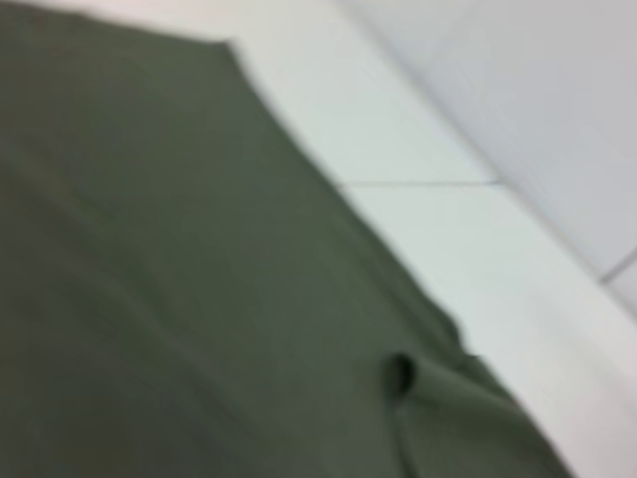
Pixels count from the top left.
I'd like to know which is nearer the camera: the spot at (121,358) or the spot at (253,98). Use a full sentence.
Comparing how far the spot at (121,358) and the spot at (253,98) are from the camera, the nearer is the spot at (121,358).
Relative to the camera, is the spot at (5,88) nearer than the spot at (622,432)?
yes
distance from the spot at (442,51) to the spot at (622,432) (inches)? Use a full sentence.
The vector from the spot at (442,51) to the spot at (622,432) has a length of 21.8 inches.
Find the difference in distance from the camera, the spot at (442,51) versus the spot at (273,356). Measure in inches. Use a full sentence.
Depth-wise, the spot at (442,51) exceeds the spot at (273,356) by 19.8 inches.
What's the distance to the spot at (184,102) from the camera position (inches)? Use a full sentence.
From the lens, the spot at (184,102) is about 23.5 inches away.
